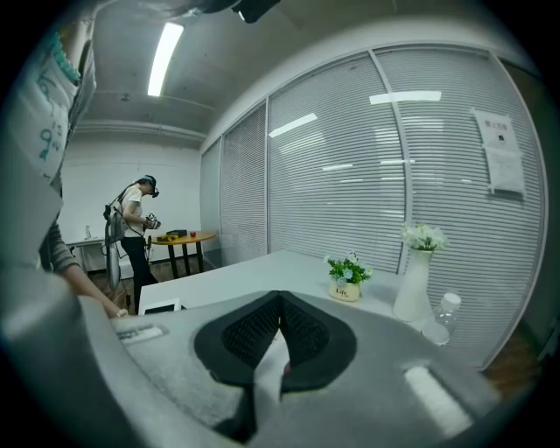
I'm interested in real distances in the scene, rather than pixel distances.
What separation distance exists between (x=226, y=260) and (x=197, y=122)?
336.9 cm

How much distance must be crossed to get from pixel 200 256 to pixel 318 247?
1849 mm

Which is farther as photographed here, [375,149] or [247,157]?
[247,157]

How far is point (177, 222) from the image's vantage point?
8.191 ft

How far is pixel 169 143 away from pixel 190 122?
2.367ft

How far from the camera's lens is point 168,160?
7.482ft

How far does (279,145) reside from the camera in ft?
3.794

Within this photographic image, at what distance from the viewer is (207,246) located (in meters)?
2.595

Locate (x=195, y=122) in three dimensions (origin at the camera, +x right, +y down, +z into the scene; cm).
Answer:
(-210.4, -251.8, 242.3)

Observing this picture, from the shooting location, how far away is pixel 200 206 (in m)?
2.767

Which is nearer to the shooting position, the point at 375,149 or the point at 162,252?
the point at 375,149

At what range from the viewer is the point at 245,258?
1642 millimetres

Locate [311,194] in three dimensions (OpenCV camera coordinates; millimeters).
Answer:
(240, -224, 981)

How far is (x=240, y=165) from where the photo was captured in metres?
1.592

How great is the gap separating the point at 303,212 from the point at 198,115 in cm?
360.3

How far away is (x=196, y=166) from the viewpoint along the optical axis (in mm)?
2715

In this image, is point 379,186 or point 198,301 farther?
point 379,186
